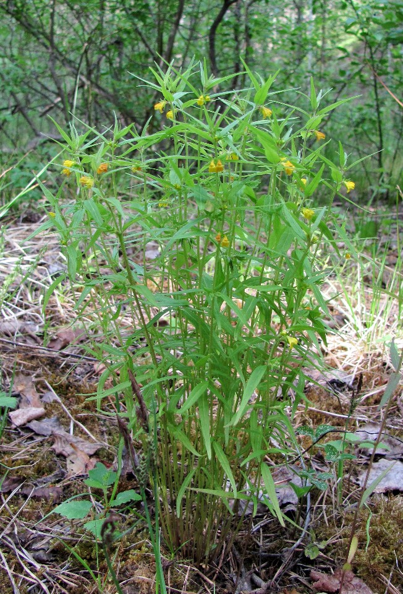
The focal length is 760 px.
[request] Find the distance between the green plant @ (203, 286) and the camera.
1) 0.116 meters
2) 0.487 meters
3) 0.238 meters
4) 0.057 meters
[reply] 2
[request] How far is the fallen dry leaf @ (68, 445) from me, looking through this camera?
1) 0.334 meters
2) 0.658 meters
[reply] 2
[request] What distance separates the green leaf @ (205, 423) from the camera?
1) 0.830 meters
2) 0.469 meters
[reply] 2
